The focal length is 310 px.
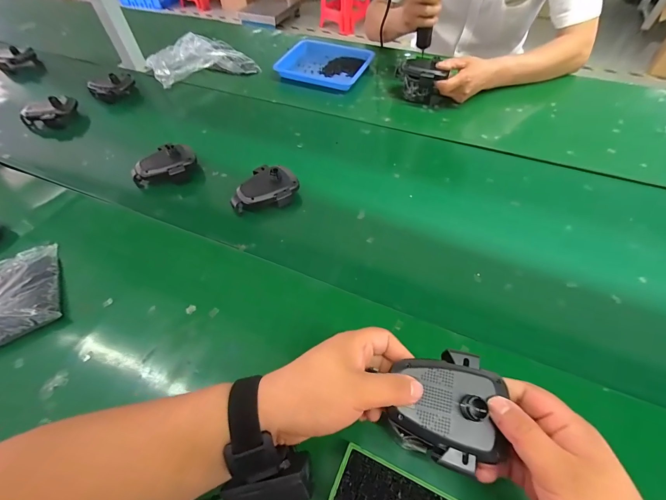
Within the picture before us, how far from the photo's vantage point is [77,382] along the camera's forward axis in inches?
14.19

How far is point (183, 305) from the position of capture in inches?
16.27

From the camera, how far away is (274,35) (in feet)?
3.101

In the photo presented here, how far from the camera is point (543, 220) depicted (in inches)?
21.09

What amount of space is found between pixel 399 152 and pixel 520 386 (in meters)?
0.487

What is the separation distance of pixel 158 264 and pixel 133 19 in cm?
79.7

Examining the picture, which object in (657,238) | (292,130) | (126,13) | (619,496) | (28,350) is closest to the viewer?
(619,496)

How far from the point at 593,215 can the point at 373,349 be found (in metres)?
0.495

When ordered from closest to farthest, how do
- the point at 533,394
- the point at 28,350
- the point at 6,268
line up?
the point at 533,394 < the point at 28,350 < the point at 6,268

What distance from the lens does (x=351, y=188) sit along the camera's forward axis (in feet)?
1.964

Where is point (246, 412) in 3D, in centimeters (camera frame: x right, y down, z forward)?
(-6.4, 11.9, 22.6)

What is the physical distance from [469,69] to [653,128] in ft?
1.277

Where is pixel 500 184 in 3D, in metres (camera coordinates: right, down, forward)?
(0.306, -0.119, 0.565)

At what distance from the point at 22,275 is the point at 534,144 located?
0.879m

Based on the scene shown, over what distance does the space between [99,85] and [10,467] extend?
2.889 feet

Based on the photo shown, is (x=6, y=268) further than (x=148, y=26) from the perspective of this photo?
No

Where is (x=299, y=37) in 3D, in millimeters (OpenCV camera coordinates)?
(-100, -637, 928)

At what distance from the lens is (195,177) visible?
1.943 ft

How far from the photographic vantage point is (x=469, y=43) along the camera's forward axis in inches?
35.27

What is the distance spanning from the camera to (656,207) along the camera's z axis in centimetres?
51.8

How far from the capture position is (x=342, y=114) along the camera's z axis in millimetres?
698

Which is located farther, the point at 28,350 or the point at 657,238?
the point at 657,238

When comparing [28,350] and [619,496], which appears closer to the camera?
[619,496]
